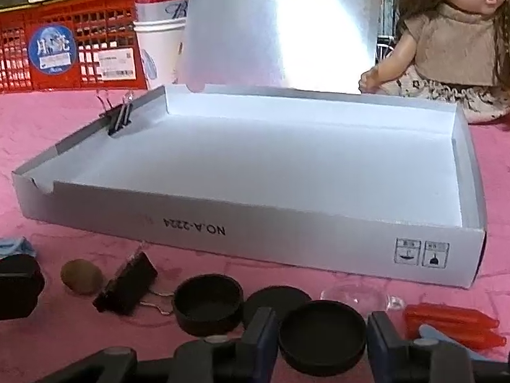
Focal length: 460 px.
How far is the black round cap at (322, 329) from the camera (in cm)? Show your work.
Real span ≈ 2.9 cm
Opposite edges: (322, 300), (322, 376)
Apparent span = 376 − 300 = 76 px
Distance from the camera = focal length × real span / apparent span = 460 × 2.9 / 76 = 17.6 cm
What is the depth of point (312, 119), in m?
0.436
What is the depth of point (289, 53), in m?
0.502
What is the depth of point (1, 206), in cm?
29.7
